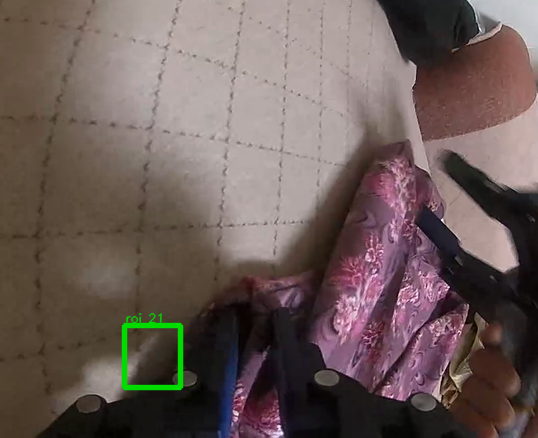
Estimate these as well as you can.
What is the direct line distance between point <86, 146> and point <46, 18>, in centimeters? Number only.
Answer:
4.9
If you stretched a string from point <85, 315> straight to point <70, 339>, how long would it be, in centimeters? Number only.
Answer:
1.0
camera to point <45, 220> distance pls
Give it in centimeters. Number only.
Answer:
7.7
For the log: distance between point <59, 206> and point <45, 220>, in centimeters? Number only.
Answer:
0.6
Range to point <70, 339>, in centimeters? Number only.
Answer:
8.1
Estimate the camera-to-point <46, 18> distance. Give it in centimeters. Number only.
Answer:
6.7
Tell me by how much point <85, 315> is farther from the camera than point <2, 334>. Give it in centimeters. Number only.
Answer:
2.2
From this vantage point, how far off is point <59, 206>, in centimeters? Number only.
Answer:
8.1
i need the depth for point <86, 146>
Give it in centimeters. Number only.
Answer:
8.6
